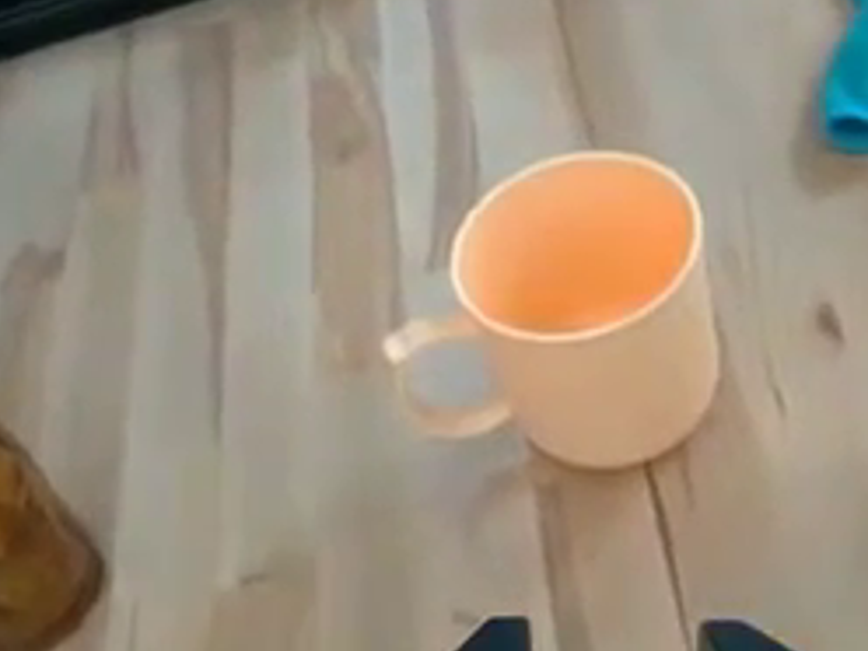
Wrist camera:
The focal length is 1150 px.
(1) In image pixels, stepping by dx = x of the cup minus x of the handle moves you which way, left or right?
Solution: right
(2) If you pull the cup toward the centre of the photo, on which side of it are you, right or left?
Solution: left
